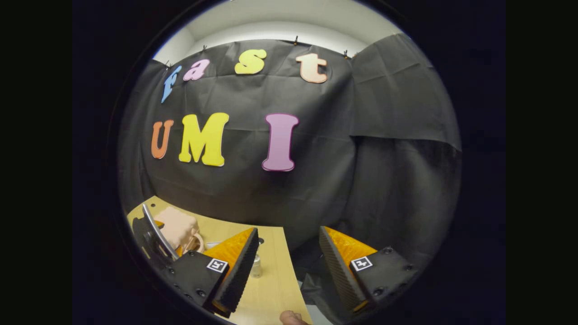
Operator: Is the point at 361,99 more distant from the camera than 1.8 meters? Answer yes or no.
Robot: no
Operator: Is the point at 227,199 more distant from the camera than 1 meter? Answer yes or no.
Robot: no
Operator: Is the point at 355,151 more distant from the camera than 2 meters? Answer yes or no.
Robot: no
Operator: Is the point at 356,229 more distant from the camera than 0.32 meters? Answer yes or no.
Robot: yes
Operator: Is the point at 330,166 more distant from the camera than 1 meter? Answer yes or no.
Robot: no
